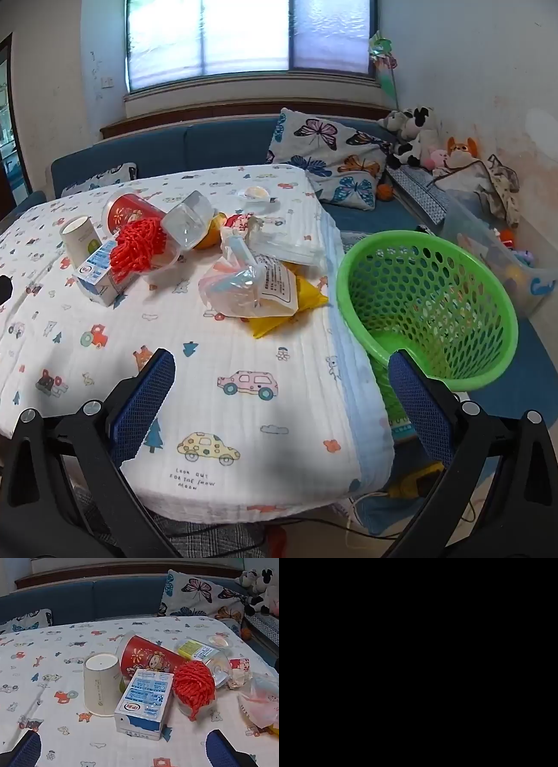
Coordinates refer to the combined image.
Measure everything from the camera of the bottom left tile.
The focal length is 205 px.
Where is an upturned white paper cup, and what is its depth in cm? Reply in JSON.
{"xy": [101, 684], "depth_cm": 28.6}
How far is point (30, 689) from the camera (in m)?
0.386
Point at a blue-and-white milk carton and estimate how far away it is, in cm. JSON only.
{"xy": [144, 704], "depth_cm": 27.5}
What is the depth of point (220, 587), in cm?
118.0
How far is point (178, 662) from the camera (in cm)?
32.9
